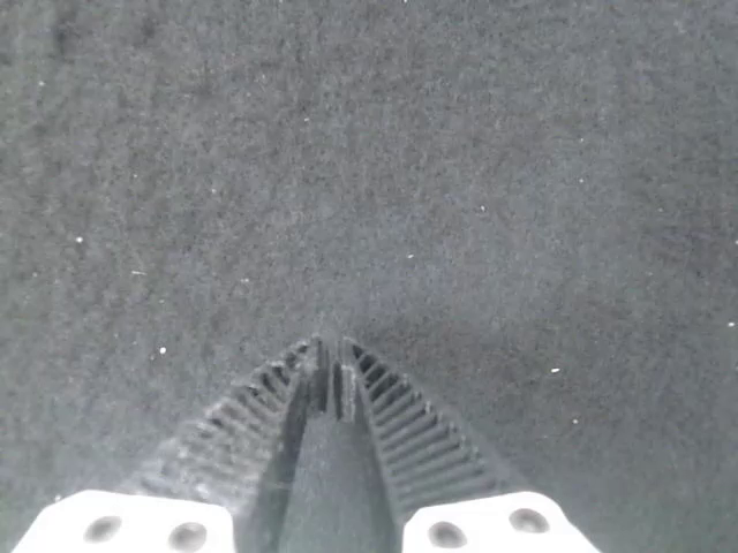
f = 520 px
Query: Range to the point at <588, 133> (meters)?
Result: 0.155 meters.
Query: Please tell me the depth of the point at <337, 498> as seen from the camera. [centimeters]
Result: 15.7 centimeters.
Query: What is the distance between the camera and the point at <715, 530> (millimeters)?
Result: 152 millimeters.
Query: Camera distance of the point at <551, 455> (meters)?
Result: 0.153 meters.
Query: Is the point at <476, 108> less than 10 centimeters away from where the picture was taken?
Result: No.
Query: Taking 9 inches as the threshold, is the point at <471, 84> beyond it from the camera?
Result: No.
